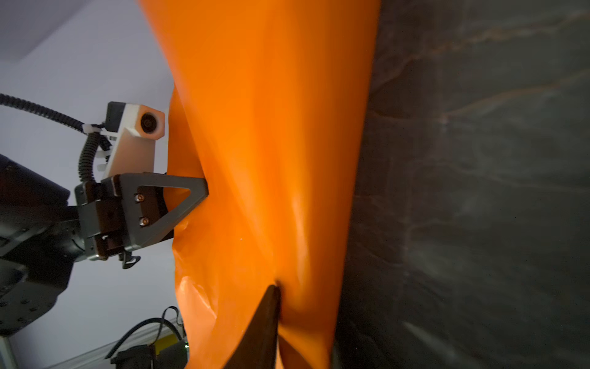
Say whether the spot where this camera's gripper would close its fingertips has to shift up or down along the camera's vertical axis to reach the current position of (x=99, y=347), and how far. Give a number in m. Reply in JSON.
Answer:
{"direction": "down", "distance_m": 0.467}

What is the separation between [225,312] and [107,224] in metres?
0.128

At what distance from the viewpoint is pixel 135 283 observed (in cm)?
66.7

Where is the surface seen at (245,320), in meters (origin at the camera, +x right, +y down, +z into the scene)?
(-0.034, 0.088, 0.137)

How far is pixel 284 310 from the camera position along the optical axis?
8.1cm

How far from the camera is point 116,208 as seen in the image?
189mm

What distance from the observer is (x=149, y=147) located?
23.0cm

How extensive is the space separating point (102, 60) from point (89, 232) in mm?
493

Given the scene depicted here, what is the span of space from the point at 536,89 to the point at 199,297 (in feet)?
0.778

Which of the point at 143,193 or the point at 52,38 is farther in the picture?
the point at 52,38

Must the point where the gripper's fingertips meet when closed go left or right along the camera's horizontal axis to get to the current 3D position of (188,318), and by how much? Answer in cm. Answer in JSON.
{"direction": "left", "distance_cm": 10.8}

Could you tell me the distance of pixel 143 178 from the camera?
0.190 metres

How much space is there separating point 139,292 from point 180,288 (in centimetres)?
66.2

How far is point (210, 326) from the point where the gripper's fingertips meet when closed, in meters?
0.132

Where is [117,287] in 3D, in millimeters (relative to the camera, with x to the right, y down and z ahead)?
(-563, 321, 645)

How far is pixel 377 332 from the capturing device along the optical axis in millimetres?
79

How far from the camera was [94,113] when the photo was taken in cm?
49.0

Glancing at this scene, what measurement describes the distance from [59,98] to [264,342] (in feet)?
2.240

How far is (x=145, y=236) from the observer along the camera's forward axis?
0.614 feet

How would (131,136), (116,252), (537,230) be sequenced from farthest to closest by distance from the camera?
(131,136) → (116,252) → (537,230)

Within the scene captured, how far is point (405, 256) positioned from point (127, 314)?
3.107 ft

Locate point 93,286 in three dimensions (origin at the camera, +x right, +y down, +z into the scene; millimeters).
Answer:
(-604, 302, 613)

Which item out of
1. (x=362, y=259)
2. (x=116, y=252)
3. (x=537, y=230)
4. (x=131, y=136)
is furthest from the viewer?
(x=131, y=136)

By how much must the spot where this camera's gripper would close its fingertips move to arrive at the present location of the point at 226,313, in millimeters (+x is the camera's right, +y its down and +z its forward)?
(-55, 49, 67)

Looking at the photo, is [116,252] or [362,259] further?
[116,252]

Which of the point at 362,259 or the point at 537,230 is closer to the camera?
the point at 537,230

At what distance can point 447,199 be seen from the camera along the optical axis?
0.053 m
